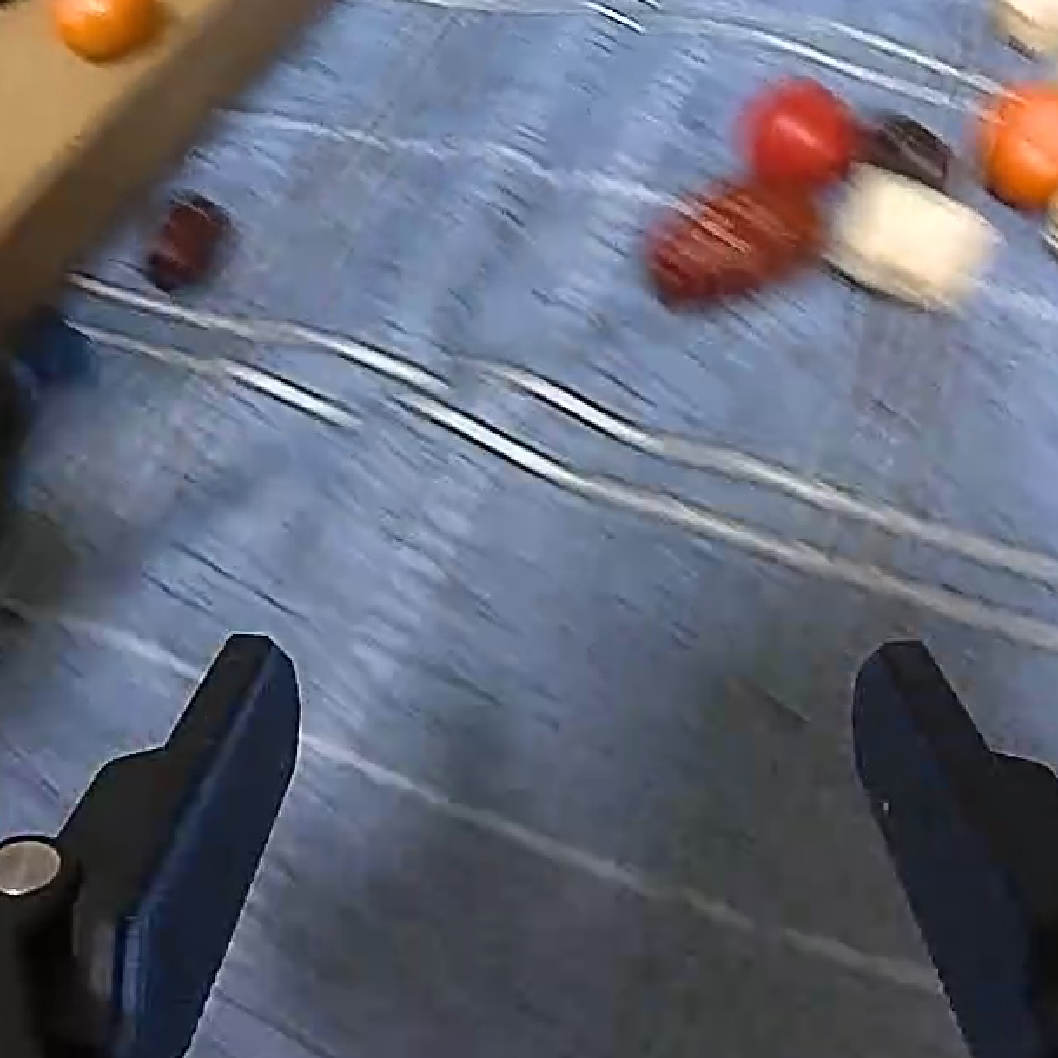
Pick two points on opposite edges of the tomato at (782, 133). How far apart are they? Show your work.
Physical span ~ 2.9 cm
Edges: (740, 133), (859, 133)
Span in the image = 859 - 740 = 119 px
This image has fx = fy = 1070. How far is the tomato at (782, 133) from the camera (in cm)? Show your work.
Distance from the camera = focal length * physical span / span in the image = 1070 * 2.9 / 119 = 26.1 cm
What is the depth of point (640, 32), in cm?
30.8
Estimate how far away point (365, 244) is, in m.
0.26
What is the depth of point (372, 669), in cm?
19.4
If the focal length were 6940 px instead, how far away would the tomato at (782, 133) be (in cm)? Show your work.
Distance from the camera = focal length * physical span / span in the image = 6940 * 2.9 / 119 = 169.1 cm
